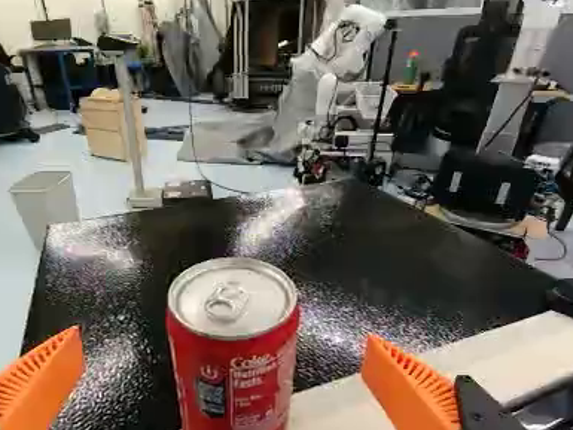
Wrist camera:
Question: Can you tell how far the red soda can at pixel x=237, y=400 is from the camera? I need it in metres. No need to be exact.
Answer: 0.14 metres

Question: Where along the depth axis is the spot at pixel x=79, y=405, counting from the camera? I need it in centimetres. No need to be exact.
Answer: 20 centimetres

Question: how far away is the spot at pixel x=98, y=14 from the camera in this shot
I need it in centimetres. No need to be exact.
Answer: 658 centimetres

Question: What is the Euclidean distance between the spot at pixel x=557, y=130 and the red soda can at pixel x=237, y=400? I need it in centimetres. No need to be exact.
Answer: 328 centimetres

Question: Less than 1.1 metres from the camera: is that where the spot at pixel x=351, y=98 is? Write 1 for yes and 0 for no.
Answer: 0

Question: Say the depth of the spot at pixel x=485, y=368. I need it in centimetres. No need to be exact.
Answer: 25 centimetres

